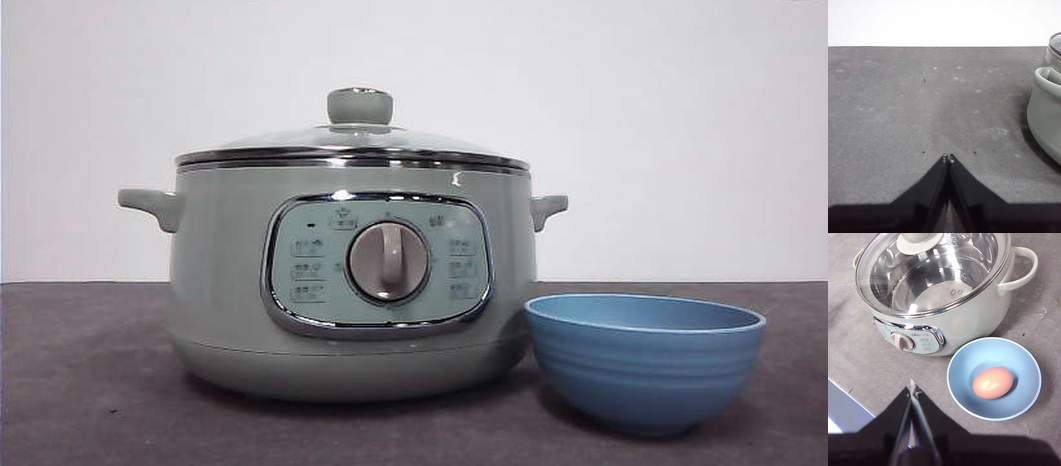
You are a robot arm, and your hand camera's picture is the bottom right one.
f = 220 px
width (the brown egg at [992, 382]) = 5.8 cm
the blue plate at [966, 388] distance from lens = 34.3 cm
the brown egg at [992, 382] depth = 31.2 cm
